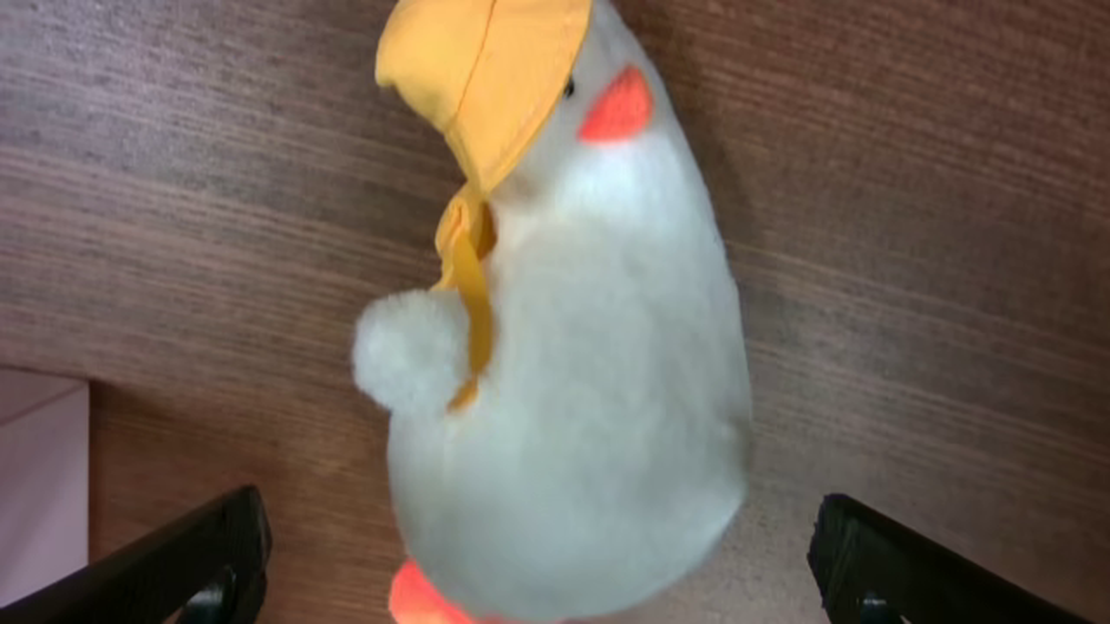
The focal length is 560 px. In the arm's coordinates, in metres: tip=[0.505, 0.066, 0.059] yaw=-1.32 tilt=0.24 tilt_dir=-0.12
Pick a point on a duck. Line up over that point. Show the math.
Duck: at (552, 370)
Going straight down, the gripper lands at: (548, 516)
Gap right in the image ≈ 0.001 m
Gap up in the image ≈ 0.024 m
Image right, in the arm's axes = (cos(yaw), sin(yaw)) = (cos(-1.32), sin(-1.32)) = (0.248, -0.969)
Image up, in the arm's axes = (-sin(yaw), cos(yaw)) = (0.969, 0.248)
Move = gap right * image right + gap up * image up = 0.001 * (0.248, -0.969) + 0.024 * (0.969, 0.248) = (0.024, 0.005) m
New position = tip + move = (0.505, 0.066) + (0.024, 0.005) = (0.529, 0.071) m
Length of the move = sqrt(0.024^2 + 0.005^2) = 0.025 m
Lined up to begin with (within 0.02 m)? 0.025 >= 0.02, so no
